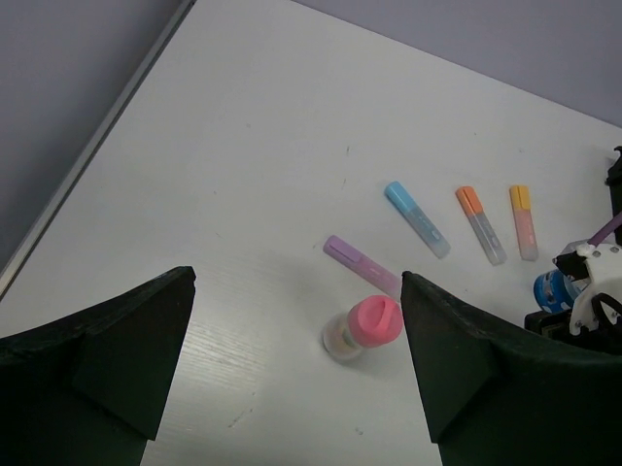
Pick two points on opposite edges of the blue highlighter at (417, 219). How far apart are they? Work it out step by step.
True span ≈ 12.0 cm
Endpoints: (389, 185), (446, 254)
Span in pixels = √((446 − 389)² + (254 − 185)²) = 89 px
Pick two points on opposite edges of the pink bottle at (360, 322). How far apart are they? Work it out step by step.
True span ≈ 3.7 cm
Endpoints: (352, 307), (372, 346)
Span in pixels = √((372 − 352)² + (346 − 307)²) = 44 px
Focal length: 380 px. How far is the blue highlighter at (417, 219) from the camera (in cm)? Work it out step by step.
Depth = focal length × true span ÷ span in pixels = 380 × 12.0 ÷ 89 = 51.2 cm
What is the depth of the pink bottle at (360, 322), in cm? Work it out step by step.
Depth = focal length × true span ÷ span in pixels = 380 × 3.7 ÷ 44 = 32.0 cm
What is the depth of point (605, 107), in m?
0.67
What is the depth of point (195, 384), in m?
0.39
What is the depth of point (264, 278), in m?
0.44
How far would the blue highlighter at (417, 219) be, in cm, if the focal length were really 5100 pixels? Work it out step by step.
Depth = focal length × true span ÷ span in pixels = 5100 × 12.0 ÷ 89 = 687.6 cm
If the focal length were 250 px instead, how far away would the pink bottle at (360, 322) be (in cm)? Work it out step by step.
Depth = focal length × true span ÷ span in pixels = 250 × 3.7 ÷ 44 = 21.0 cm
